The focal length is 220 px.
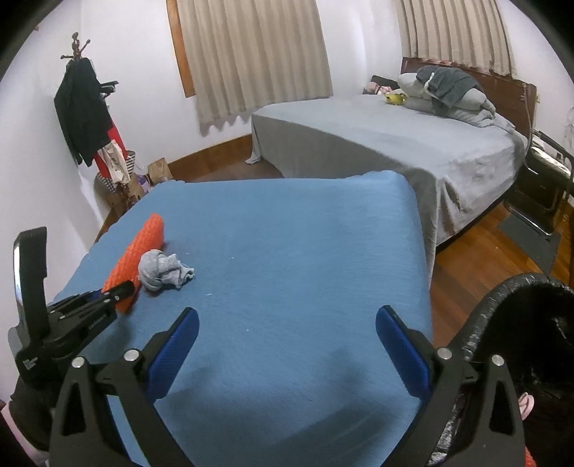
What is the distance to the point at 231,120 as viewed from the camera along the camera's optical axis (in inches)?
81.85

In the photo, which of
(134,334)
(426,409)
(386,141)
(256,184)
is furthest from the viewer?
(386,141)

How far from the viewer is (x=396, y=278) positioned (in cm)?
19.6

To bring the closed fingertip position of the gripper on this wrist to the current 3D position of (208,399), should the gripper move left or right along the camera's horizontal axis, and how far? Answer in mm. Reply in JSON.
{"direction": "left", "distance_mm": 64}

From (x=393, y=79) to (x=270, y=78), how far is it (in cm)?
172.1

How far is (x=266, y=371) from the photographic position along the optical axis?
15.2cm

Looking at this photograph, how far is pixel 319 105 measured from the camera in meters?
1.422

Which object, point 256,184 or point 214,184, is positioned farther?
point 214,184

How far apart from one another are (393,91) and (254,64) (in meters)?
1.436

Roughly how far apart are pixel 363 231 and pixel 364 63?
3.322 meters

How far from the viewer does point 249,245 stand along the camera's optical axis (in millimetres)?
266

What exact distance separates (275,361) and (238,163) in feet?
7.012

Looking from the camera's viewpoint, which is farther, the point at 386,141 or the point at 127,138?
the point at 127,138

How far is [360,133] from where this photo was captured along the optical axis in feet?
2.495

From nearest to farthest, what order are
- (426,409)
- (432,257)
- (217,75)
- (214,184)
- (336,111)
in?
(426,409)
(214,184)
(432,257)
(336,111)
(217,75)

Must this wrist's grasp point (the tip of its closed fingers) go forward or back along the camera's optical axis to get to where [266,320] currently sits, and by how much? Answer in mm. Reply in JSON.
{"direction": "forward", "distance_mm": 58}

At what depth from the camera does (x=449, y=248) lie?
32.65 inches

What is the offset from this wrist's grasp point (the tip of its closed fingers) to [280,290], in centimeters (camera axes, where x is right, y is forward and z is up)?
(-0.8, 8.1, -0.8)

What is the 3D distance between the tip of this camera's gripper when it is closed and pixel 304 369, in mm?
63

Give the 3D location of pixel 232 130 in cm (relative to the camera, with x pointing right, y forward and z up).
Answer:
(-60.8, 215.5, 126.4)

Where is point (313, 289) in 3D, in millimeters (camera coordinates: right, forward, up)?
(24, 206, -42)

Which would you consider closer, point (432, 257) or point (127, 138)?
point (432, 257)

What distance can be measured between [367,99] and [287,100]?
3.035 ft

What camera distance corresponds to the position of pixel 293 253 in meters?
0.246

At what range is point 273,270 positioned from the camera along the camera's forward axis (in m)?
0.231

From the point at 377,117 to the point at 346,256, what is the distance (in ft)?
3.563

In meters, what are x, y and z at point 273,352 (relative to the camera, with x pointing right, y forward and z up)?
(-0.012, 0.164, -0.087)
